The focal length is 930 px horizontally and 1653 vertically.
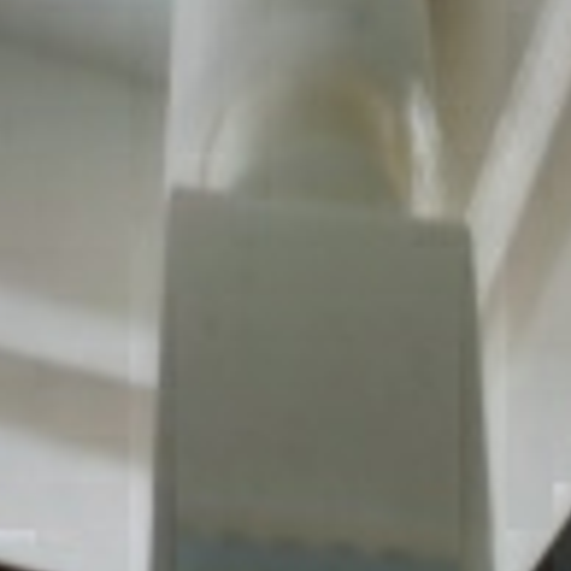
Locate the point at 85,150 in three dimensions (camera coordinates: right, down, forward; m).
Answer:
(-0.028, -0.011, 0.129)

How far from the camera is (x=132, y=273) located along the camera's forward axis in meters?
0.13

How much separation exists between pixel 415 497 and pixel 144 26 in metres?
0.06

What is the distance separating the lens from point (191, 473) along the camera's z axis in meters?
0.08

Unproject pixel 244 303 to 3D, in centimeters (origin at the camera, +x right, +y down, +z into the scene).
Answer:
(-0.4, 0.1, 8.7)

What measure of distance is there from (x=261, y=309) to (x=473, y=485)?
0.071ft

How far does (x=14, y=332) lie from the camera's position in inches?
4.81

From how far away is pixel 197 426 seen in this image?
0.08 meters

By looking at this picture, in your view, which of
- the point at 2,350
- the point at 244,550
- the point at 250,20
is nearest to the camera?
the point at 244,550

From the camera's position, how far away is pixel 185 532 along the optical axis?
8.1 centimetres

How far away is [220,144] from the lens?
0.342 feet

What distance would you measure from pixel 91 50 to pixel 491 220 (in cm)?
5.8

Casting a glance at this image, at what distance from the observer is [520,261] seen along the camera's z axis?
0.12 meters

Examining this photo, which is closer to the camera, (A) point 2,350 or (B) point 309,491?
(B) point 309,491

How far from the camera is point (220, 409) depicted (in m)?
0.08

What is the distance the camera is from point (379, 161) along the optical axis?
0.331 ft

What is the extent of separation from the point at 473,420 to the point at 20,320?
0.06 metres

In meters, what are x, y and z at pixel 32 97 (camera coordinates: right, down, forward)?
(-0.036, -0.015, 0.130)

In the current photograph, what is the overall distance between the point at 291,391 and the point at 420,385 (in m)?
0.01

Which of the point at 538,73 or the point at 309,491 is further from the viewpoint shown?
the point at 538,73

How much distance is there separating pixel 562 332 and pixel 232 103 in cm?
4.7

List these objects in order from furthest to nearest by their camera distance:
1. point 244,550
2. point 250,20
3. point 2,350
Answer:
point 2,350 > point 250,20 > point 244,550

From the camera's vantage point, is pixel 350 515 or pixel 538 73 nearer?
pixel 350 515
